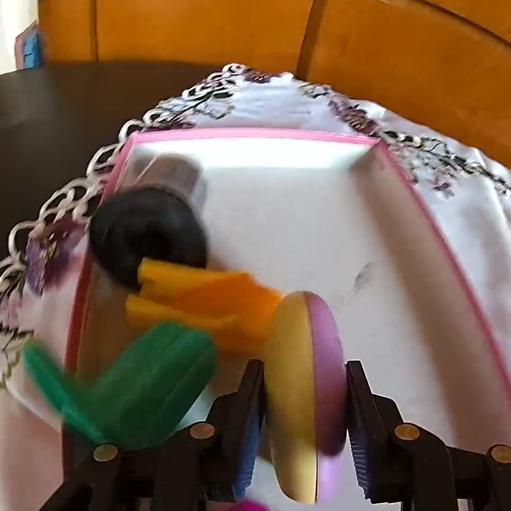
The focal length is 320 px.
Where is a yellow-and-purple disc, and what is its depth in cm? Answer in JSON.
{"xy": [306, 391], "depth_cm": 8.8}
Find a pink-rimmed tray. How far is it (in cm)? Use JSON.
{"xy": [253, 133], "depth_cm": 21.1}
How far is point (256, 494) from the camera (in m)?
0.111
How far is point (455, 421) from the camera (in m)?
0.144
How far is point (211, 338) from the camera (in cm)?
11.4
